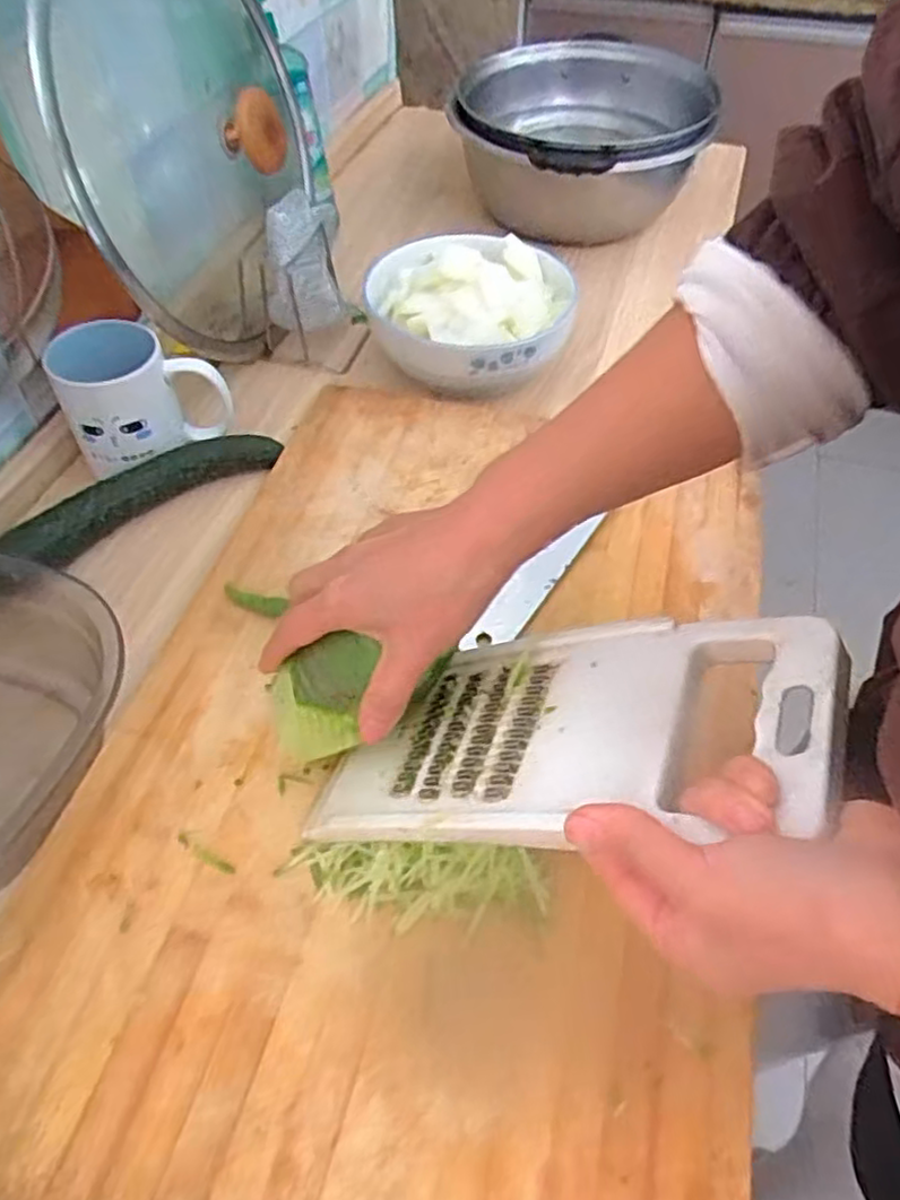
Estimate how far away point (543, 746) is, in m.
0.326
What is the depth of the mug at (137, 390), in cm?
57.9
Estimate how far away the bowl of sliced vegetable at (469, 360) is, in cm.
66.2
